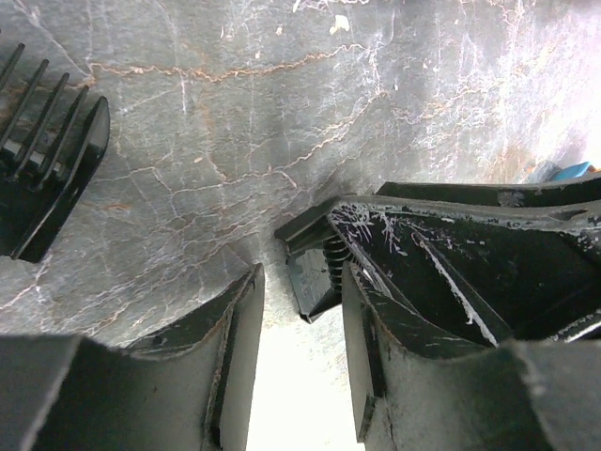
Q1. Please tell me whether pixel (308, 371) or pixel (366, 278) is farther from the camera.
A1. pixel (308, 371)

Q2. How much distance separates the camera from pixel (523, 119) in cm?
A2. 29.7

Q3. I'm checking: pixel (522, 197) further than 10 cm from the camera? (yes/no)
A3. Yes.

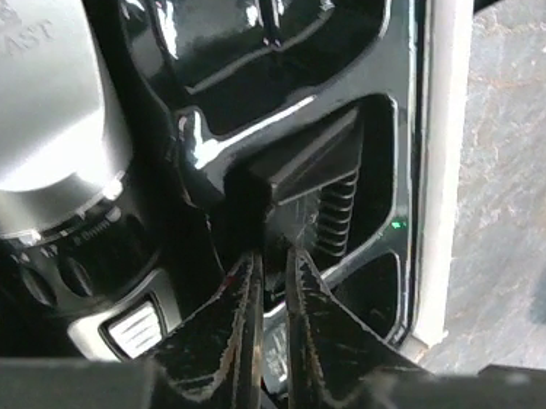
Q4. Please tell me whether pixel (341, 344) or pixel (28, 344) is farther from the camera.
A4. pixel (28, 344)

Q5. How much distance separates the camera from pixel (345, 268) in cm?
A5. 17.0

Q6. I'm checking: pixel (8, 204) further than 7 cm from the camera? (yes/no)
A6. Yes.

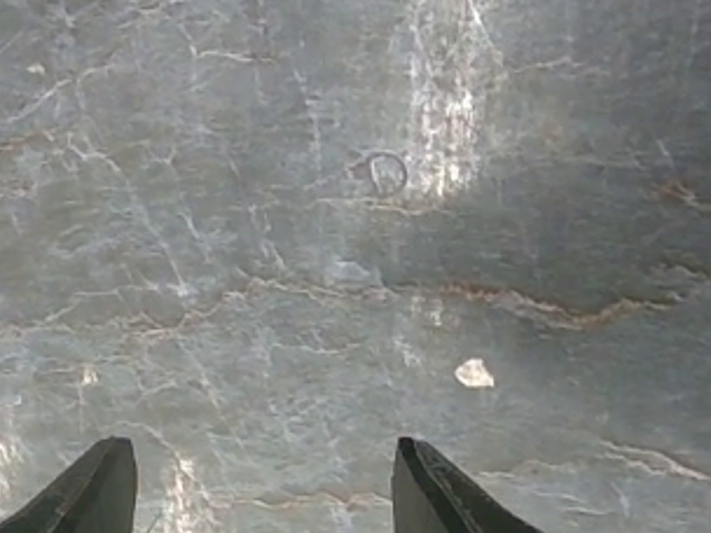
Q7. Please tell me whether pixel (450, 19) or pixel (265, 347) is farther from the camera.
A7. pixel (265, 347)

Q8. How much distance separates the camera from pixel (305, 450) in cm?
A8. 19.7

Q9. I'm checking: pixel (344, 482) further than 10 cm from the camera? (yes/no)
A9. Yes.

